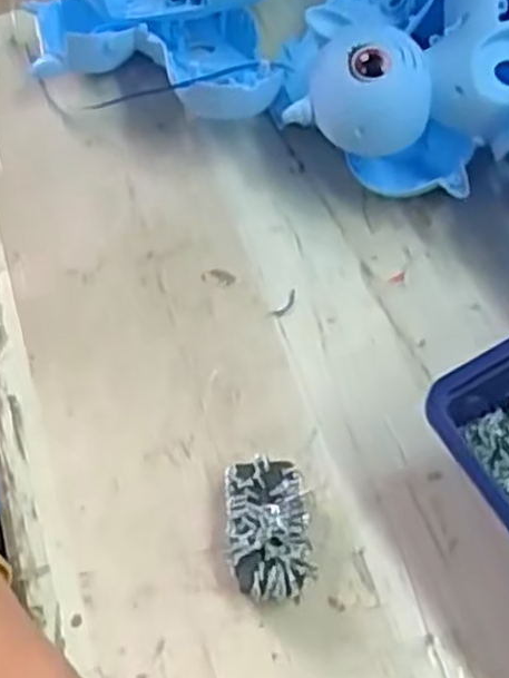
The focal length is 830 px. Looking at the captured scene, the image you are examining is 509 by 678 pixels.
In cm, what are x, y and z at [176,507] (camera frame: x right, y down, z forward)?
(-3.3, 7.0, 35.6)

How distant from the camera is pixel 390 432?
373 mm

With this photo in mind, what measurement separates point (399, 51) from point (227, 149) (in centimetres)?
11.1

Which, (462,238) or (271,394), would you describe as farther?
(462,238)

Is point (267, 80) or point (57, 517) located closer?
point (57, 517)

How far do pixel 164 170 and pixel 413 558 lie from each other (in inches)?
9.20

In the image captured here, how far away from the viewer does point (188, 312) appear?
0.402 m

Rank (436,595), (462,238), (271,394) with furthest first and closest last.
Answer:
(462,238), (271,394), (436,595)

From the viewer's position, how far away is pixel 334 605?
34.0 centimetres

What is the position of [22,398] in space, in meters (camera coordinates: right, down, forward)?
(-0.106, 0.026, 0.376)

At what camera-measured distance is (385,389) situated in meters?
0.383

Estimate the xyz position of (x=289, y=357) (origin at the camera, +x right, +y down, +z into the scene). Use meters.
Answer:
(0.016, 0.008, 0.391)

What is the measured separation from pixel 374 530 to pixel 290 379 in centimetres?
7.5

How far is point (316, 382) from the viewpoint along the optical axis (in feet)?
1.264

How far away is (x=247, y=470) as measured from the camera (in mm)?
349

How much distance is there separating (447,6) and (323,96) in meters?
0.093

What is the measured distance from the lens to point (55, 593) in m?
0.338

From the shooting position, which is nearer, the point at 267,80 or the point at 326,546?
the point at 326,546

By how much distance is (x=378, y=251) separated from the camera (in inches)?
16.50

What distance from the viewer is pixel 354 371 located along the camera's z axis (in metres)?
0.388

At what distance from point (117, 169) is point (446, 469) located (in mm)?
226

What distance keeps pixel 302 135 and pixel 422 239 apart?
0.288 feet

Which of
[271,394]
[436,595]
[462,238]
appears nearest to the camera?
[436,595]
